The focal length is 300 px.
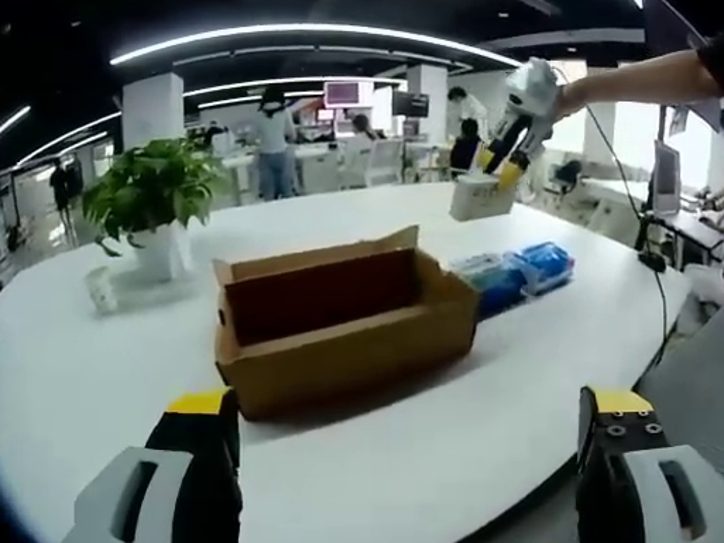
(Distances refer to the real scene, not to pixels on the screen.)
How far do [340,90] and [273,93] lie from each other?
3.343 feet

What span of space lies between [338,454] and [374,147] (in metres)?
2.879

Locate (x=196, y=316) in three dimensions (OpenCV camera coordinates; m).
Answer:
(-0.288, 0.078, 0.457)

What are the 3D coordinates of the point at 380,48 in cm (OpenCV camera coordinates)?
(19.5, -438.9, 471.8)

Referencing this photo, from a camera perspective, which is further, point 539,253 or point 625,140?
point 625,140

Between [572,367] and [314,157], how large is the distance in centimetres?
327.0

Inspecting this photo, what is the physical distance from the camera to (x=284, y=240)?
0.750 meters

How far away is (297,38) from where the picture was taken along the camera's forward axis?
397.9cm

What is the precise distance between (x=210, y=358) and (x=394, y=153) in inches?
118.37

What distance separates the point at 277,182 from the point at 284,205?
1948mm

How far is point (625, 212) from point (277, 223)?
7.905 ft

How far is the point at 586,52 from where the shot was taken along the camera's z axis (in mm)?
2945

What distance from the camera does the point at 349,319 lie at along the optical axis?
1.462ft

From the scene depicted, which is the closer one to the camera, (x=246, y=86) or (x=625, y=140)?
(x=625, y=140)

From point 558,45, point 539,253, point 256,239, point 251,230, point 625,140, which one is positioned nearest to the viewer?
point 539,253

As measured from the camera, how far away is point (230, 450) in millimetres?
77

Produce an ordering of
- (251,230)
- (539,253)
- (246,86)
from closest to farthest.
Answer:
(539,253) → (251,230) → (246,86)

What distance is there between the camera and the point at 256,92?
218.34 inches

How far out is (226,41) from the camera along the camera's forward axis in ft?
11.393

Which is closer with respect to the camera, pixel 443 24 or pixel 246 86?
pixel 443 24

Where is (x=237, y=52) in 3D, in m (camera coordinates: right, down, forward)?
(-2.389, -3.798, 3.937)

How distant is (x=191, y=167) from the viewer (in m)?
0.547

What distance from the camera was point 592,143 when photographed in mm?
3590
